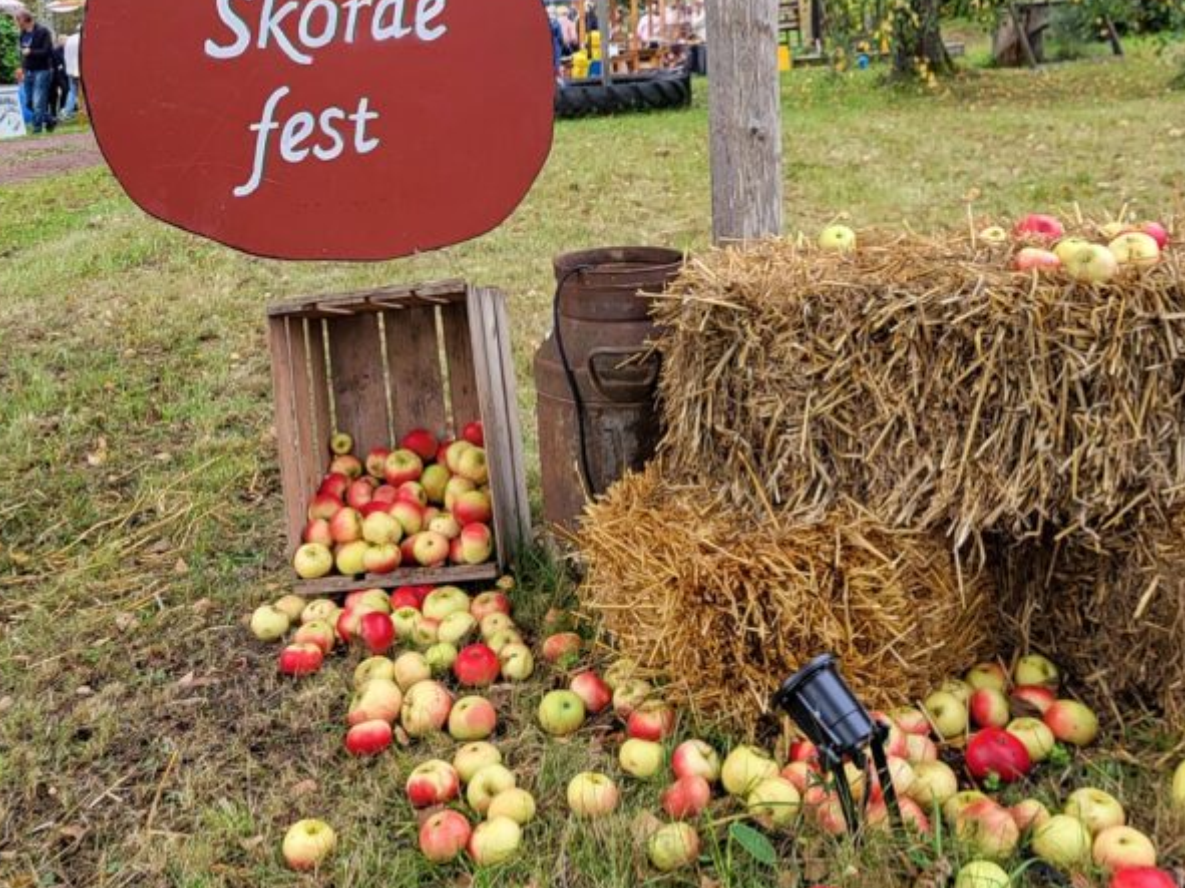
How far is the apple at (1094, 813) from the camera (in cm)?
213.8
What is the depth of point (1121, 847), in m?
1.965
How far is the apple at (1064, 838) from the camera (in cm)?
204.6
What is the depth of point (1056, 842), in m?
2.012
